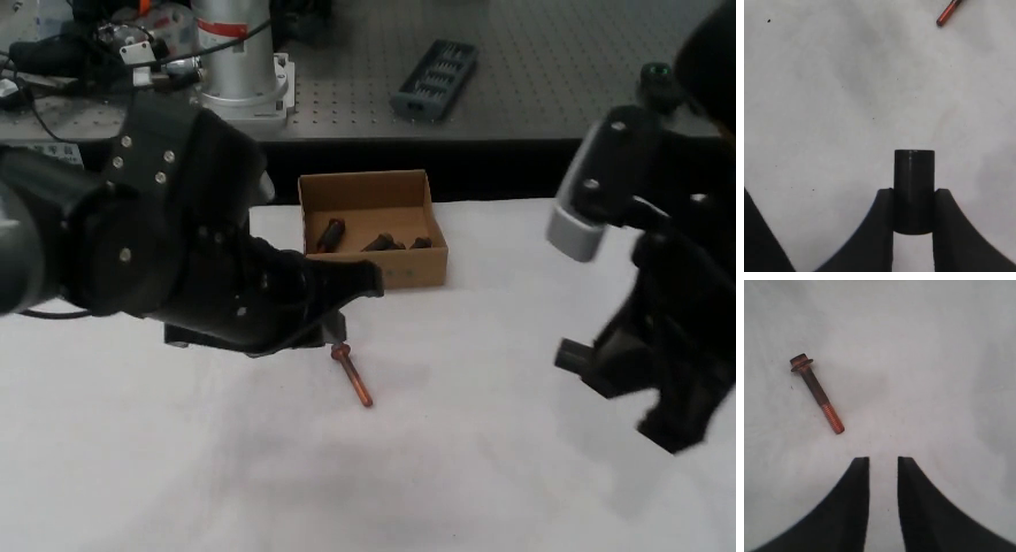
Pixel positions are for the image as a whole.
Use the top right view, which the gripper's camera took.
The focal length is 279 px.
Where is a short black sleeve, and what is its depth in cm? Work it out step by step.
Location: (914, 170)
Edge pixels: (914, 149), (914, 234)
Size in pixels = 234 - 149 = 85 px
Actual size ≈ 3.3 cm
Depth = focal length * actual size / size in pixels = 279 * 3.3 / 85 = 10.8 cm
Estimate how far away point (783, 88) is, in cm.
31.6
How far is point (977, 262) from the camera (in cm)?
6.7
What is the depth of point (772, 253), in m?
0.305
